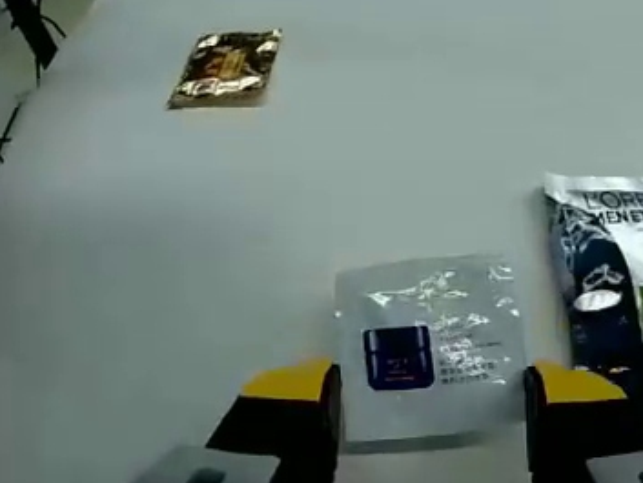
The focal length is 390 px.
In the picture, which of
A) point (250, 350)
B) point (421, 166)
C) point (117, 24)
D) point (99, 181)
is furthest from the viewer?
point (117, 24)

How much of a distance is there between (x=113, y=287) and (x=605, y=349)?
0.232m

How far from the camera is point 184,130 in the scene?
0.678 ft

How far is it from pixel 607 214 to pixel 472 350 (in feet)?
0.355

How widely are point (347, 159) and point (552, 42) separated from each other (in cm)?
17.3

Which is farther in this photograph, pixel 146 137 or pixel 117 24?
pixel 117 24

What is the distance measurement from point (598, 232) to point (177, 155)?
8.66 inches

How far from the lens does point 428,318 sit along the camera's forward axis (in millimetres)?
122

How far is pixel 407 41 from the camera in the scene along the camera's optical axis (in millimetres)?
214

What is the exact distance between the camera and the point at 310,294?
0.163 m

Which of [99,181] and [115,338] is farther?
[99,181]

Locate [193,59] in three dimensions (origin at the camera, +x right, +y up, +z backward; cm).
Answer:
(-9.3, 11.6, -23.0)

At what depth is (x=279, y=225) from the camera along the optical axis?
177mm

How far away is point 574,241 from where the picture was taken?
0.482ft

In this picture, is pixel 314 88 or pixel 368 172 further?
pixel 314 88

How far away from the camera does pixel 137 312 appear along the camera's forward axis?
17.1 centimetres

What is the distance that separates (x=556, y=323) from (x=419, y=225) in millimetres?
76

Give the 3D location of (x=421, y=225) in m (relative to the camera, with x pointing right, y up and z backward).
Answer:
(0.045, 0.007, -0.168)

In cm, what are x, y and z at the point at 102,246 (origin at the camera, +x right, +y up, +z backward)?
(-12.1, -0.7, -18.6)

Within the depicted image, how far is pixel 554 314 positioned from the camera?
0.143 meters

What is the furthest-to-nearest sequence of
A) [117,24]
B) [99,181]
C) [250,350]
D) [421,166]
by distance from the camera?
[117,24] > [99,181] > [421,166] > [250,350]

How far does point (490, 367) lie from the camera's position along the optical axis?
10.7cm
